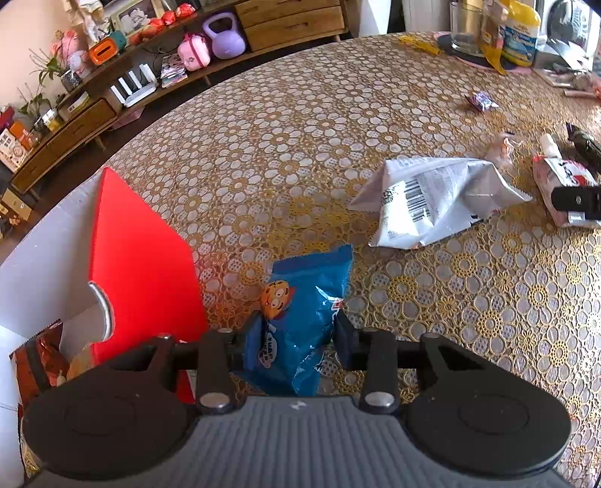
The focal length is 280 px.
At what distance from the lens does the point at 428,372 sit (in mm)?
72

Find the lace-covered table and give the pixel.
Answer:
[282, 131]

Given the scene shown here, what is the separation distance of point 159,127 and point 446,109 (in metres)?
0.384

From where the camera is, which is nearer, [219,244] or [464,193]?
[464,193]

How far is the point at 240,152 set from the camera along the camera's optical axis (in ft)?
0.900

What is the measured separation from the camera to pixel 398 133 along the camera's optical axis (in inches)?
9.42

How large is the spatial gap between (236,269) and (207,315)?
0.041 meters

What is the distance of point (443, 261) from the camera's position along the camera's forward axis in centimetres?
17.5

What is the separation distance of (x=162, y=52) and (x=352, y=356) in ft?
5.971

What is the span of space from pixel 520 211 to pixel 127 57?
1.797 metres

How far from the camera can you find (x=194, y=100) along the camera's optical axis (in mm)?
368

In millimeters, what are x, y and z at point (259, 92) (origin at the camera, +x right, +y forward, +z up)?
(-50, 327, 208)

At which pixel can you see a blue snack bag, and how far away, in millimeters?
(301, 319), 132 millimeters

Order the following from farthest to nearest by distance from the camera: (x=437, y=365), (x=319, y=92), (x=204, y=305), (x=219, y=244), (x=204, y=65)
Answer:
(x=204, y=65) → (x=319, y=92) → (x=219, y=244) → (x=204, y=305) → (x=437, y=365)

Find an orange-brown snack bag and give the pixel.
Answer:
[38, 360]

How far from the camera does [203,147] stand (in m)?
0.297

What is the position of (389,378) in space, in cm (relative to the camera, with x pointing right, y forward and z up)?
(2.4, 6.7, -3.4)

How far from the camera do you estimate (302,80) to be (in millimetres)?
322

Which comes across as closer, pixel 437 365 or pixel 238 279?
pixel 437 365

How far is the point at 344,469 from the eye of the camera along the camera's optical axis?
4.2 cm
